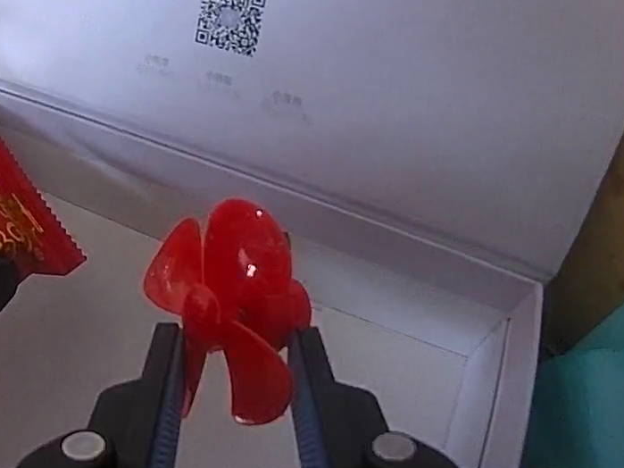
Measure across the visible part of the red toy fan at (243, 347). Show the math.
Actual span ≈ 4.4 cm
Endpoints: (206, 231), (267, 422)
Span in the image = √((267 − 206)² + (422 − 231)²) = 201 px
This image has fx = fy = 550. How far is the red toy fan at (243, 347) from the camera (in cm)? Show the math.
Distance from the camera = focal length × actual span / span in the image = 550 × 4.4 / 201 = 12.0 cm
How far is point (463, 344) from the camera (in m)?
0.18
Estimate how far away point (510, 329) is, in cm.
15.2
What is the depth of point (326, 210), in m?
0.16
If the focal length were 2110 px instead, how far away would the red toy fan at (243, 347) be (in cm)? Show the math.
Distance from the camera = focal length × actual span / span in the image = 2110 × 4.4 / 201 = 46.2 cm
